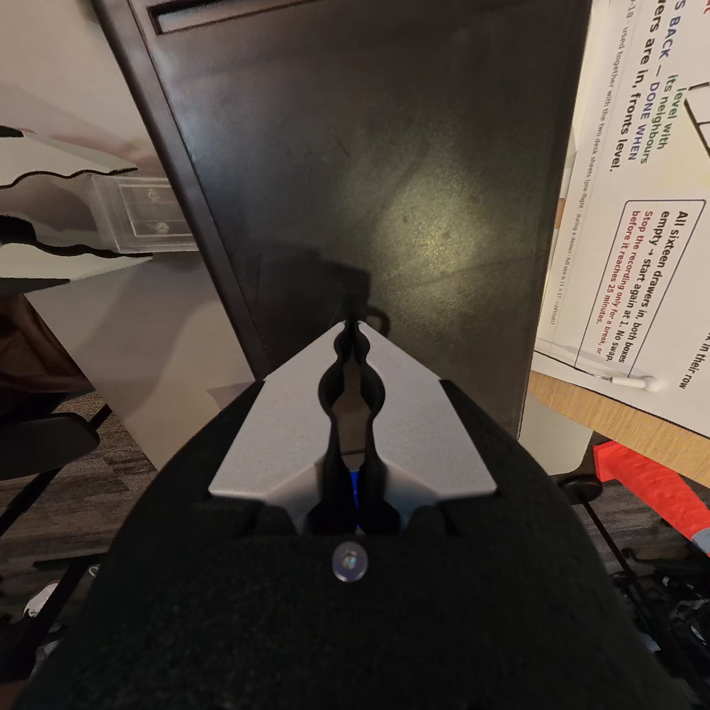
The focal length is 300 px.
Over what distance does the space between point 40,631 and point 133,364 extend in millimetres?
2183

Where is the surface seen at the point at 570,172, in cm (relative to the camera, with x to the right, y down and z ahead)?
(14.2, -12.1, 19.7)

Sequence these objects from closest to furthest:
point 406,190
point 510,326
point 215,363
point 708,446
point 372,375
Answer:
1. point 372,375
2. point 406,190
3. point 510,326
4. point 708,446
5. point 215,363

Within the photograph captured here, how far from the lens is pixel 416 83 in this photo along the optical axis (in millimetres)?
106

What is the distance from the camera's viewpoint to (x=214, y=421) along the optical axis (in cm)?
8.1

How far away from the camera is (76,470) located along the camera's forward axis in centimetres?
140.9

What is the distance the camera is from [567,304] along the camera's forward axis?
231mm

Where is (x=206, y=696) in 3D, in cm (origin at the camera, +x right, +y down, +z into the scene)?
(-1.8, 4.3, 3.7)

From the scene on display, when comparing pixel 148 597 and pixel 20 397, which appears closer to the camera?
pixel 148 597

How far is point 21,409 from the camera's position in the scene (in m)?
0.491

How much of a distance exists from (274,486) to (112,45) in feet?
0.488

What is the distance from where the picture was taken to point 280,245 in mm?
131

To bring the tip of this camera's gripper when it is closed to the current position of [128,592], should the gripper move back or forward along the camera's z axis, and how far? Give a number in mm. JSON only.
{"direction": "back", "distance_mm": 103}

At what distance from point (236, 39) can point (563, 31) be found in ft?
0.361

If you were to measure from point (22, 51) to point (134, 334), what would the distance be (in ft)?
0.856

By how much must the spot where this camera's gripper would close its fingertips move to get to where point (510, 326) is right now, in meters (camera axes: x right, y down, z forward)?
(0.084, 0.000, 0.008)

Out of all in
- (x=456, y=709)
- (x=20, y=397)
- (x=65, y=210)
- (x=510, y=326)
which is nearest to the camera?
(x=456, y=709)

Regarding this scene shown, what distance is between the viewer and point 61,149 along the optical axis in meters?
0.199

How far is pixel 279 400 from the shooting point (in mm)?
88

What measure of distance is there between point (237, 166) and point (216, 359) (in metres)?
0.334

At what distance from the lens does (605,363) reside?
22.8 cm

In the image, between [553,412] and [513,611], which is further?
[553,412]

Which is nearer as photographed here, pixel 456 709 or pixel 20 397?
pixel 456 709

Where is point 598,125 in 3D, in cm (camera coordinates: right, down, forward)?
(14.4, -13.6, 17.7)

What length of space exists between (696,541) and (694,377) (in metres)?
1.655

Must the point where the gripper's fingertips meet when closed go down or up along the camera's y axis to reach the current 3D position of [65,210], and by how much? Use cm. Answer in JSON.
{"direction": "up", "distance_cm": 13.3}

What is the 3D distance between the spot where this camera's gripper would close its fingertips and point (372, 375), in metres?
0.057
